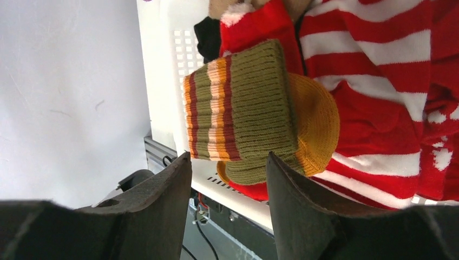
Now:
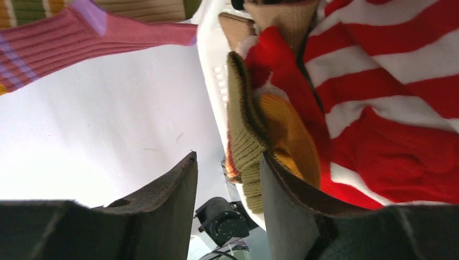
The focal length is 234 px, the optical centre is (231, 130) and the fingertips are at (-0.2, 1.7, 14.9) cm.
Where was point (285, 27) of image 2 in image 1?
[289, 2]
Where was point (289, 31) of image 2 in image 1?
[292, 6]
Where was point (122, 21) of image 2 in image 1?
out of view
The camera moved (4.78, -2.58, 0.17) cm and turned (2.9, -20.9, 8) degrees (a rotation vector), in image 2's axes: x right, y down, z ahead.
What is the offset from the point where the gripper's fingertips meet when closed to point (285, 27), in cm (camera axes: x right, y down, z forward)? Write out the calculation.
Same point in image 1: (289, 2)
Lens distortion: small
Corrected for the turn = (289, 2) rotated by (-2.9, 20.9, -8) degrees = (368, -16)
Shift in x = 368 - 285 = 83 px
Pixels from centre = 368 - 231 = 137 px
Depth = (focal length * move right - pixels from centre * move ahead) / shift = (234 * 4.78 - 137 * 0.17) / 83 = (1118.52 - 23.29) / 83 = 1095.23 / 83 = 13.2 cm
Right of the camera = (x - centre x) * depth / focal length = (285 - 231) * 13.2 / 234 = 3.0 cm
Down from the camera = (y - centre y) * depth / focal length = (27 - 130) * 13.2 / 234 = -5.8 cm
From the fingertips = (right, down, depth) - fingertips = (3.0, -5.8, 13.2) - (-0.2, 1.7, 14.9) = (3.2, -7.5, -1.7) cm
If I closed now, would that point be between the fingertips? no
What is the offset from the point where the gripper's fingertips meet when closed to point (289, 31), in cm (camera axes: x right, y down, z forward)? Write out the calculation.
Same point in image 1: (292, 6)
Lens distortion: small
Corrected for the turn = (292, 6) rotated by (-2.9, 20.9, -8) degrees = (373, -13)
Shift in x = 373 - 289 = 84 px
Pixels from centre = 373 - 231 = 142 px
Depth = (focal length * move right - pixels from centre * move ahead) / shift = (234 * 4.78 - 142 * 0.17) / 84 = (1118.52 - 24.14) / 84 = 1094.38 / 84 = 13.0 cm
Right of the camera = (x - centre x) * depth / focal length = (289 - 231) * 13.0 / 234 = 3.2 cm
Down from the camera = (y - centre y) * depth / focal length = (31 - 130) * 13.0 / 234 = -5.5 cm
From the fingertips = (right, down, depth) - fingertips = (3.2, -5.5, 13.0) - (-0.2, 1.7, 14.9) = (3.4, -7.2, -1.9) cm
If I closed now, would that point be between the fingertips? no
